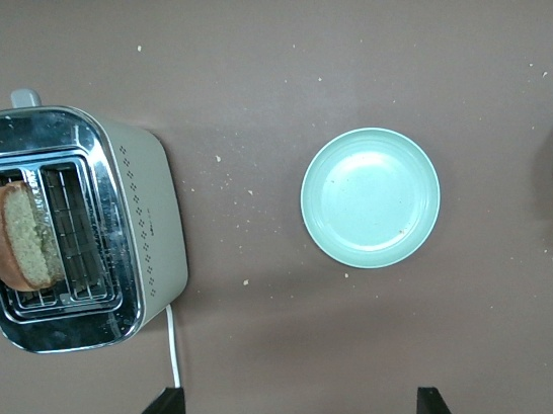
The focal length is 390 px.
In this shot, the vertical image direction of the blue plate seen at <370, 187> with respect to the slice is up.
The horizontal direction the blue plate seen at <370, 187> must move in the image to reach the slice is left.
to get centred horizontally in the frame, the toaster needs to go right.
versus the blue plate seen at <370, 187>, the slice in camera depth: closer
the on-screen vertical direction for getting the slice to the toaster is up
